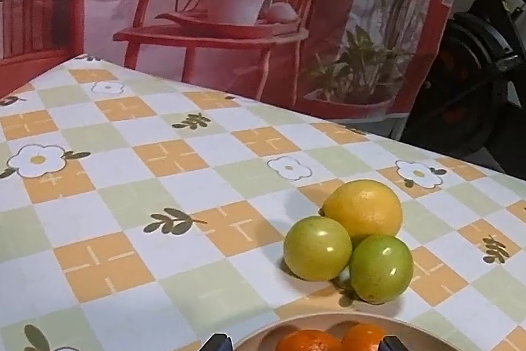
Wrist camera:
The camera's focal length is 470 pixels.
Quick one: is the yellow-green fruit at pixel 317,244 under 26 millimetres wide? no
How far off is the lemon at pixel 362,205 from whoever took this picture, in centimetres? I'd estimate 34.7 centimetres.
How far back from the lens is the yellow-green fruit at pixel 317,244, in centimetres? Around 31.9 centimetres.
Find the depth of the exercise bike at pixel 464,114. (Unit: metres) Its depth is about 1.403 metres.
